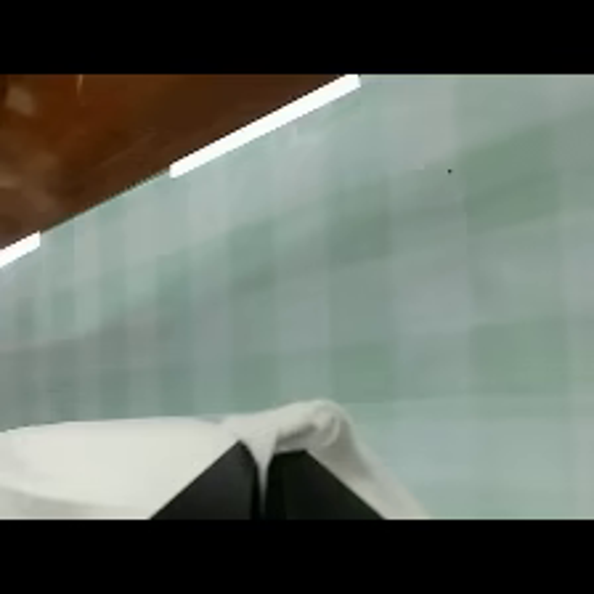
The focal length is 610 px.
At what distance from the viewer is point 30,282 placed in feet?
1.91

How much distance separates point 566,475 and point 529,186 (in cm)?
11.8

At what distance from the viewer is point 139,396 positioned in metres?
0.45

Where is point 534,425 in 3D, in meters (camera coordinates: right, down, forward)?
(0.112, 0.039, 0.247)

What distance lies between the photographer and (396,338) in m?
0.29

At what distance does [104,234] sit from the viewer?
487 mm

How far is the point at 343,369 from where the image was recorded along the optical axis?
31.5 cm

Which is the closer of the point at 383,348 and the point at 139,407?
the point at 383,348

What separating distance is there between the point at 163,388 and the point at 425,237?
21.7 cm

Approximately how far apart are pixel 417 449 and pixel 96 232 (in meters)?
0.33

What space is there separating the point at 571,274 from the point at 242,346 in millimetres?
187

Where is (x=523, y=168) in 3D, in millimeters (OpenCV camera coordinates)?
(112, -68, 256)

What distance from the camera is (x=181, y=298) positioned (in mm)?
415

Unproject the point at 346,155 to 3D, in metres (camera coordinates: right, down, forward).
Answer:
(0.047, -0.092, 0.321)

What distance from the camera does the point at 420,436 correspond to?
0.927ft

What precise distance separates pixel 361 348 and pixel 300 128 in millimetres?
132

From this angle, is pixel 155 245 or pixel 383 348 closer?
pixel 383 348

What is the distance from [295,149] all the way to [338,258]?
0.237 ft

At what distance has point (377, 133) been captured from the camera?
30.8cm

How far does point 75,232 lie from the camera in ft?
1.72

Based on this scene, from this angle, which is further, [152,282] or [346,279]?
[152,282]
